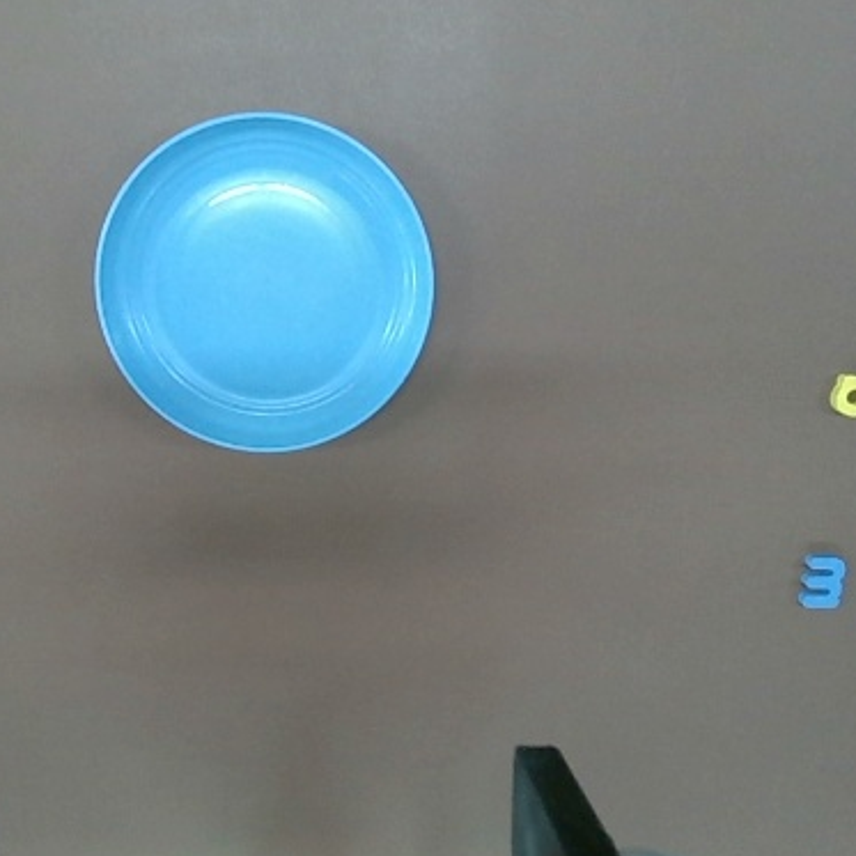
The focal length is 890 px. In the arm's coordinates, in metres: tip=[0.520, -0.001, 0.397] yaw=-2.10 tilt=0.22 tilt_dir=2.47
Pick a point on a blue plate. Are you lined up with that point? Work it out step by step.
Blue plate: pixel (265, 276)
Spot straight below the gripper: (312, 337)
Offset right in the picture ≈ -0.028 m
Offset up in the picture ≈ 0.037 m
Picture right, in the arm's axes = (cos(yaw), sin(yaw)) = (cos(-2.10), sin(-2.10)) = (-0.505, -0.863)
Picture up, in the arm's axes = (-sin(yaw), cos(yaw)) = (0.863, -0.505)
Move = offset right × picture right + offset up × picture up = -0.028 × (-0.505, -0.863) + 0.037 × (0.863, -0.505) = (0.046, 0.005) m
Goal = tip + move = (0.520, -0.001) + (0.046, 0.005) = (0.566, 0.004) m
Distance to move = √(0.046² + 0.005²) = 0.046 m
Lined up (within 0.02 m)? 0.046 ≥ 0.02, so no
